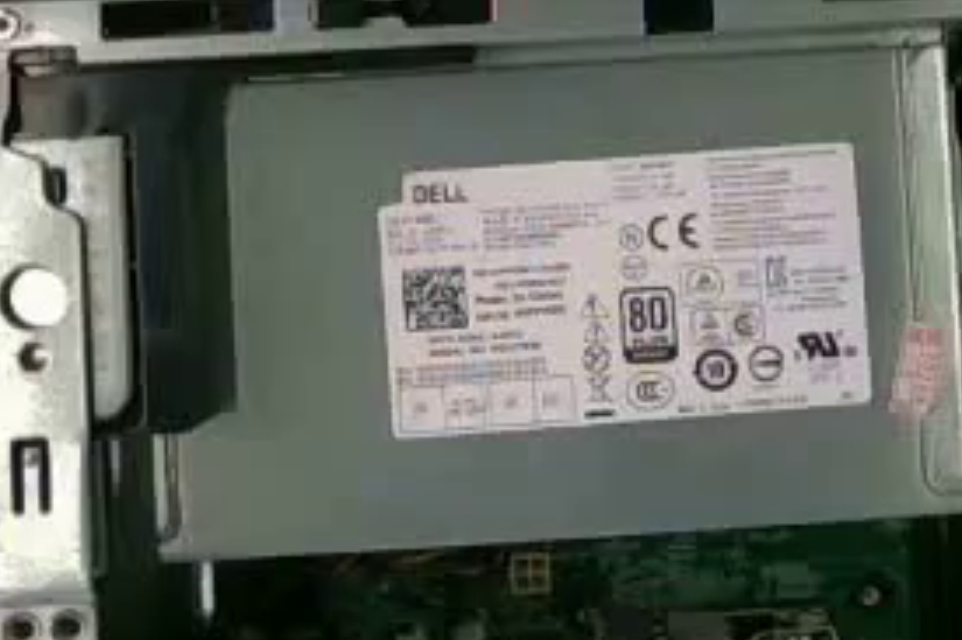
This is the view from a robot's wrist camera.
Q1. From this vantage point, how far off is the grey power supply box @ [610, 295]?
A. 22.3 cm
B. 5.3 cm
C. 2.6 cm
D. 10.8 cm
A1. A.

Q2. Would a 20 cm slot accommodate the grey power supply box @ [610, 295] widthwise?
A. Yes
B. No
A2. A.

Q3. Whats the length of the grey power supply box @ [610, 295]
A. 11.7 cm
B. 6.1 cm
C. 22.7 cm
A3. A.

